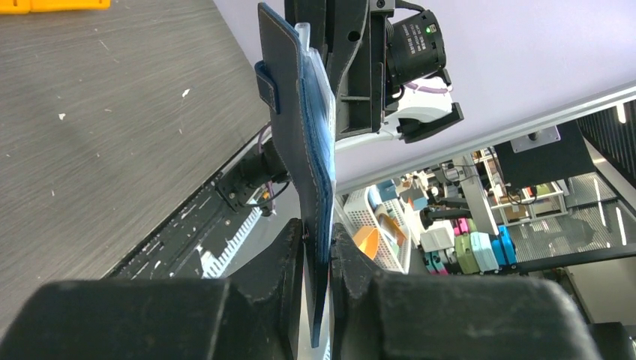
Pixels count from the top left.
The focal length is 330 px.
viewer distance to the spot at (x=184, y=158) (mm) = 570
viewer distance to the spot at (x=489, y=103) (mm) = 784
viewer distance to the spot at (x=441, y=22) (mm) = 722
viewer distance to the spot at (x=49, y=264) (mm) = 359
viewer distance to the spot at (x=150, y=59) (mm) = 570
viewer distance to the spot at (x=330, y=115) (mm) = 114
